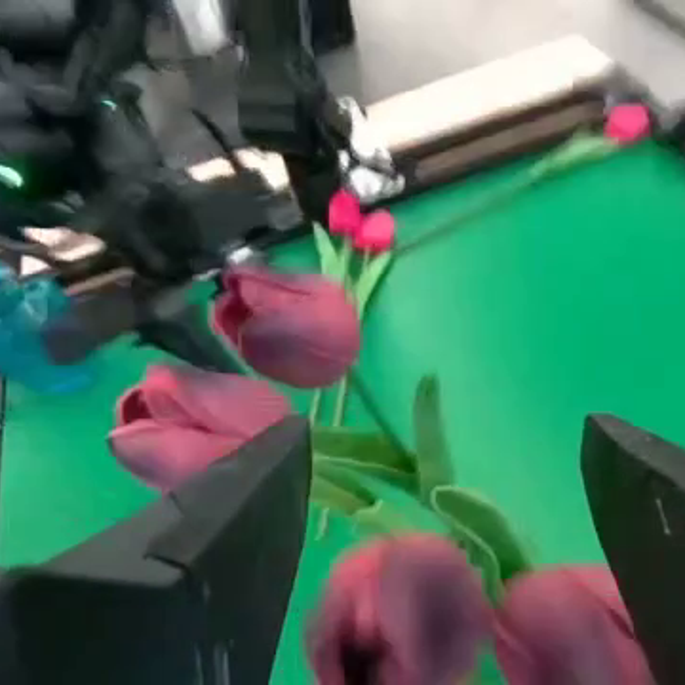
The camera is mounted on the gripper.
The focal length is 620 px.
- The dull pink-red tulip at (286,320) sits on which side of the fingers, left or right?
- left
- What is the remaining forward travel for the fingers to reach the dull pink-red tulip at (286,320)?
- about 65 millimetres
